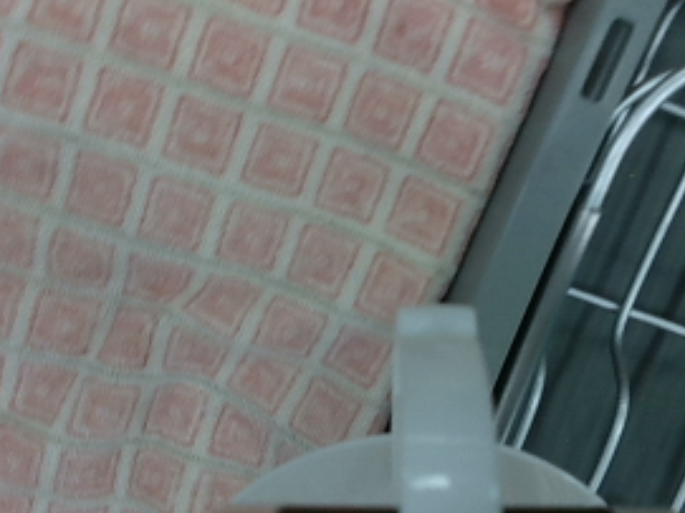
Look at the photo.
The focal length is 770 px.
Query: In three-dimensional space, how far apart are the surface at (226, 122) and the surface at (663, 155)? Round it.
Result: ~17 cm
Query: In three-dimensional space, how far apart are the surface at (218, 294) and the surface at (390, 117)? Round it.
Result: ~7 cm
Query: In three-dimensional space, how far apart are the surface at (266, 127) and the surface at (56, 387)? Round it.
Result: ~10 cm
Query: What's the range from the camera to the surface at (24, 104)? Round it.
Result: ~22 cm
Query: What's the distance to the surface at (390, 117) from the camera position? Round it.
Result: ~22 cm
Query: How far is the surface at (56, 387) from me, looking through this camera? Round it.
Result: ~24 cm
